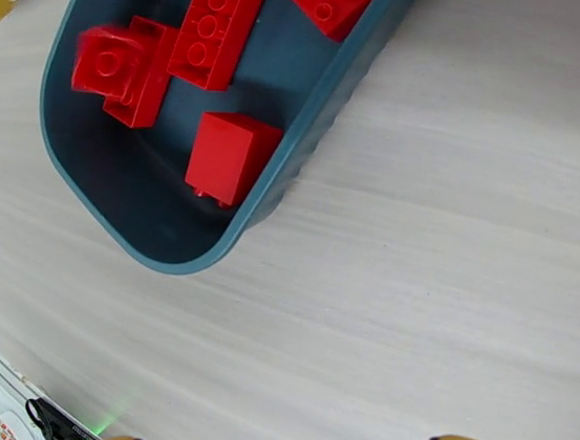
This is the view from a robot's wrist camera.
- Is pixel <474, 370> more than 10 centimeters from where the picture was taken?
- Yes.
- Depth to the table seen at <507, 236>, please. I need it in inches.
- 7.4 inches.
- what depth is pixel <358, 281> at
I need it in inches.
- 8.9 inches.
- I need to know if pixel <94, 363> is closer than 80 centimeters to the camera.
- Yes.
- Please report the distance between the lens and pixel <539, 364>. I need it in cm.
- 18.9 centimeters.
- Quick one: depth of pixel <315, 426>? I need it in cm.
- 25.8 centimeters.
